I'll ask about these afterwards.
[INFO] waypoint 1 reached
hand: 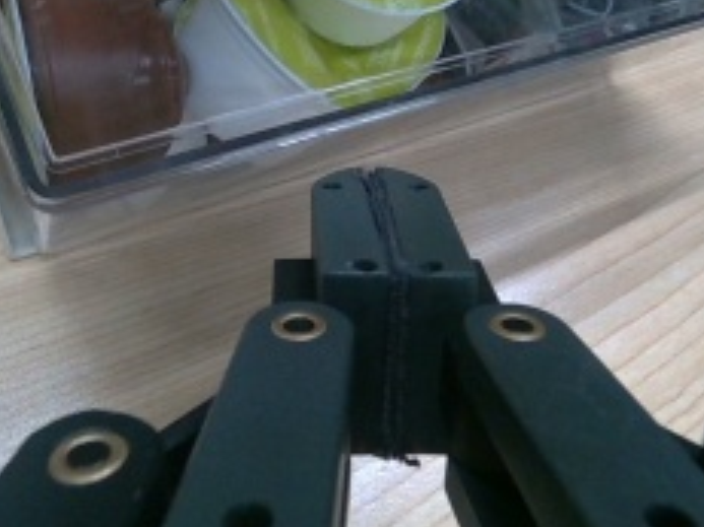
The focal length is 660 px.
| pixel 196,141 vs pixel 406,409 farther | pixel 196,141 |
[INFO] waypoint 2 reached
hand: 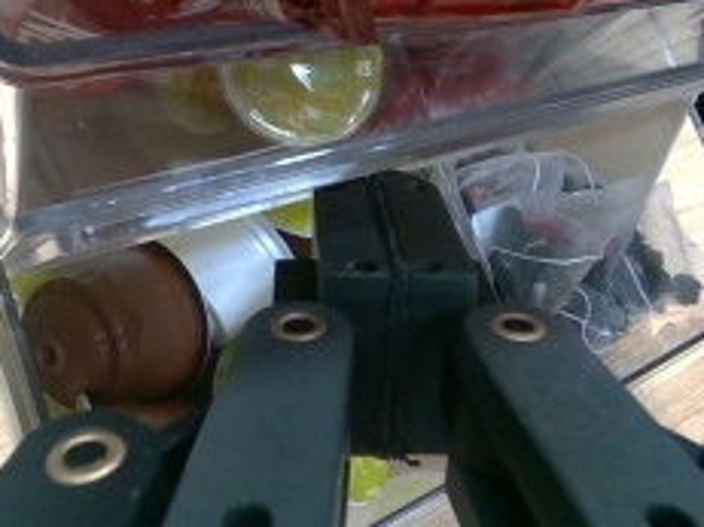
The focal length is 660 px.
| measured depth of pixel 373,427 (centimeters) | 9.4 |
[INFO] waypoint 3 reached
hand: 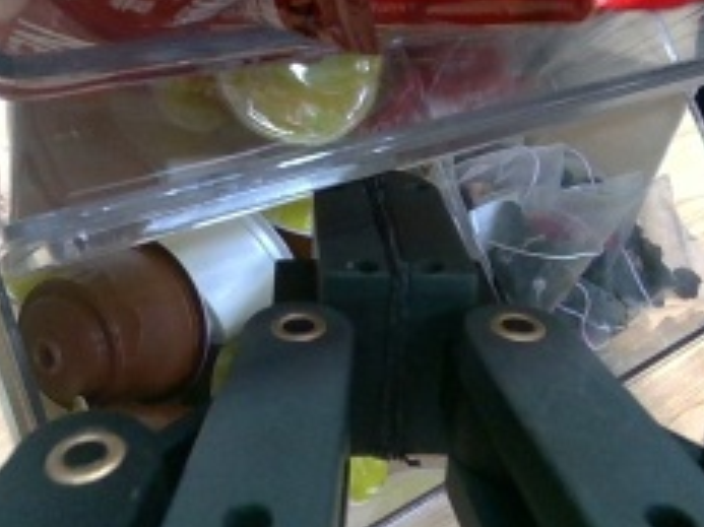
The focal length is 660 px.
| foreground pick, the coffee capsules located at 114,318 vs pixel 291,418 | pixel 291,418 |
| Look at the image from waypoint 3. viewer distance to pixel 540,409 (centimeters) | 6.5 |
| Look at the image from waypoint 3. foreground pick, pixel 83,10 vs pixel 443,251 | pixel 83,10 |
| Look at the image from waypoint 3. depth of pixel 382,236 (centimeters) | 10.0 |
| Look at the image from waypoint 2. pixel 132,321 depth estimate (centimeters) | 17.3 |
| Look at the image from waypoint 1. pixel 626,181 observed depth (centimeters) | 26.4 |
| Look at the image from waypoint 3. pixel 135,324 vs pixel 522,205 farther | pixel 522,205 |
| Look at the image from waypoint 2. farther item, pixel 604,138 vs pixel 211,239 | pixel 604,138 |
